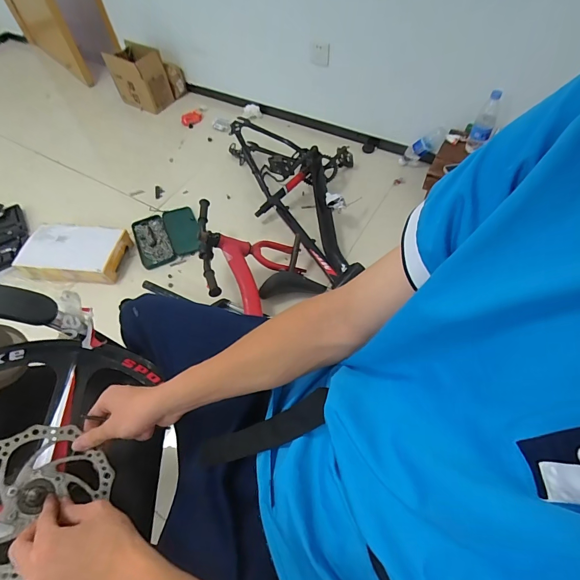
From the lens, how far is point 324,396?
36.0cm

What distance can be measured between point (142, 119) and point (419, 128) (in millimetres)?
1352

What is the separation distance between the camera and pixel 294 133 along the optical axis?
173.4 centimetres

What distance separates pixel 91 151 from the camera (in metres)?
1.712

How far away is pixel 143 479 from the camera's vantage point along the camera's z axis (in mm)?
509

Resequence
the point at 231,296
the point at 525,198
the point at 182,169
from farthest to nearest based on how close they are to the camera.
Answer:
the point at 182,169
the point at 231,296
the point at 525,198

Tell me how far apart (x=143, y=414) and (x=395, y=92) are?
1.324 m

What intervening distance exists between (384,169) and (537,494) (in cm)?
150.2

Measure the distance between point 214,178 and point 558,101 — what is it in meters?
1.489

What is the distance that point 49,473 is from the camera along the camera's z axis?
0.411 metres

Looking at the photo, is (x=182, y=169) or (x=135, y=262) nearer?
(x=135, y=262)

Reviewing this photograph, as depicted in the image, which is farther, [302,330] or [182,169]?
[182,169]

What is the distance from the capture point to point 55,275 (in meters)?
1.263

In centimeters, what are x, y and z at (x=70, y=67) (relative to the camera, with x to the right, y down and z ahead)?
(-130.2, -132.1, 207.4)

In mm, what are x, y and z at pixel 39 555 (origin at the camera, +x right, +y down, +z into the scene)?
(-228, 242, 318)

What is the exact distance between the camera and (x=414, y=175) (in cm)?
148.8

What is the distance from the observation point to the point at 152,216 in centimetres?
141.8

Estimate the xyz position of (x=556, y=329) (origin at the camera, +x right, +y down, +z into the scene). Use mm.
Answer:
(151, 22, 198)

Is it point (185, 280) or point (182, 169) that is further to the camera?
point (182, 169)

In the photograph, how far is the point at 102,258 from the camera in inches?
50.59

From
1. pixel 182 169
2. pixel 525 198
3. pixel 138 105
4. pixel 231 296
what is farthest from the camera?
pixel 138 105

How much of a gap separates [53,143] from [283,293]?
1427 millimetres

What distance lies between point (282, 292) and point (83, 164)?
1.183 meters
